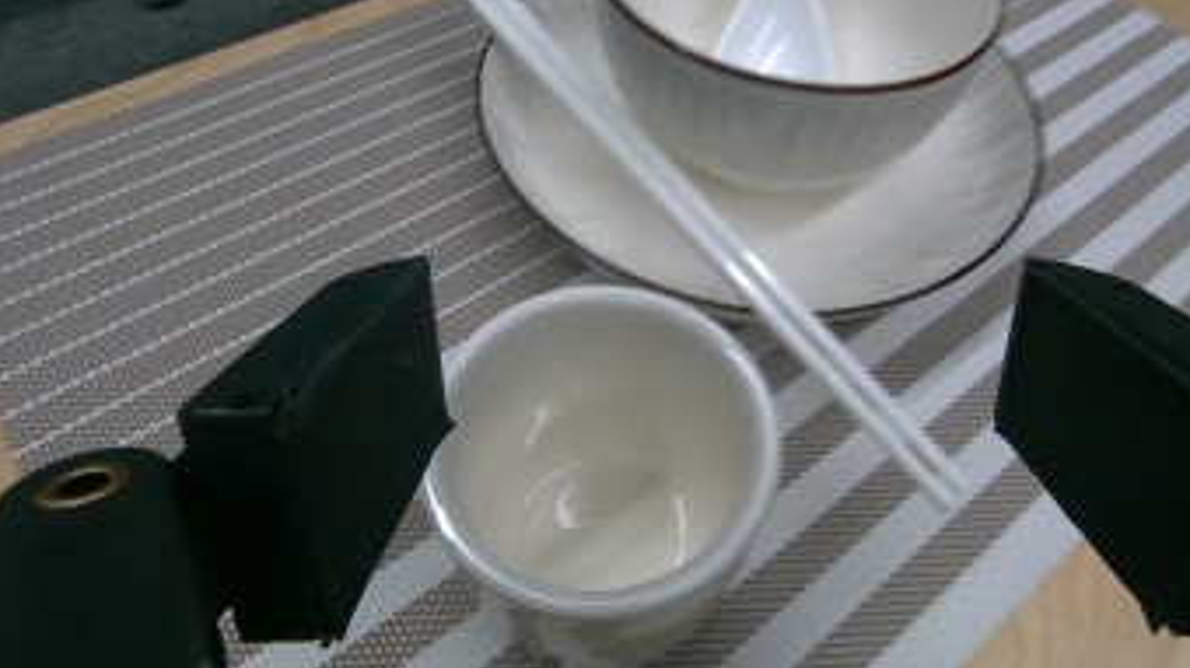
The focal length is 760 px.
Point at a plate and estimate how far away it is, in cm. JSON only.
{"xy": [950, 190], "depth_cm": 25.3}
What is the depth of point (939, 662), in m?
0.18
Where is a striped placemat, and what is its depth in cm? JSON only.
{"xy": [166, 243], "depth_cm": 23.4}
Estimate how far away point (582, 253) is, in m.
0.22
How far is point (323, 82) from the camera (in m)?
0.28
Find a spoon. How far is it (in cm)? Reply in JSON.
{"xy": [778, 1], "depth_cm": 24.5}
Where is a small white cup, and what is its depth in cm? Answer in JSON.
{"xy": [603, 473], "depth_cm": 20.4}
